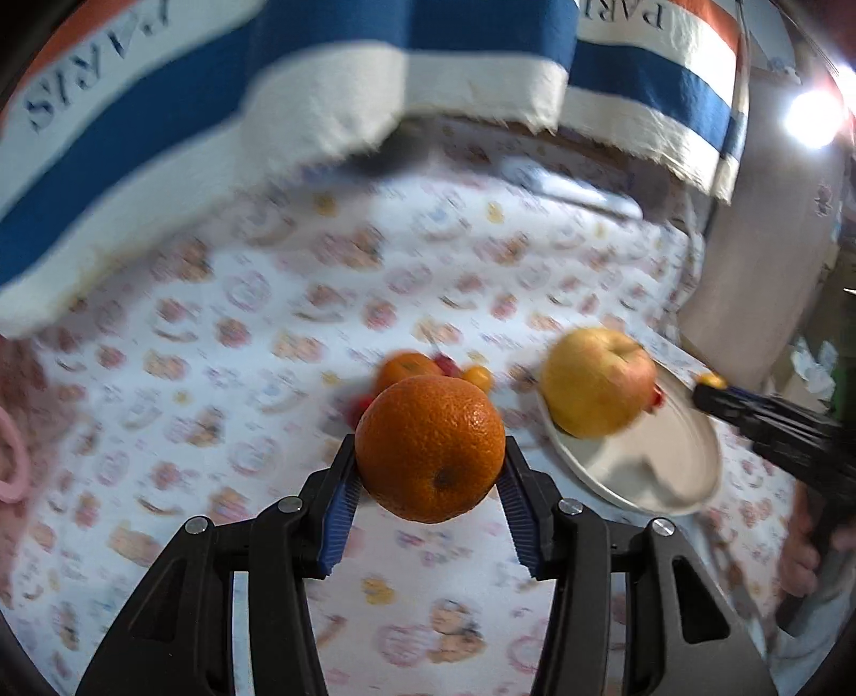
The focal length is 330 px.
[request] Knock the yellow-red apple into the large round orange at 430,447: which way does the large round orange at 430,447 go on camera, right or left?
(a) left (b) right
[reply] a
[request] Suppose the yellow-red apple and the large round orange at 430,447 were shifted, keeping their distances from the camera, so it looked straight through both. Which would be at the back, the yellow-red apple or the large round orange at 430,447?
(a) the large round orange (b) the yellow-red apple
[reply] b
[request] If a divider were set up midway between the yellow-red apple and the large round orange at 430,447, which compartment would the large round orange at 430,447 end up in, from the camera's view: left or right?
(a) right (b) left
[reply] b
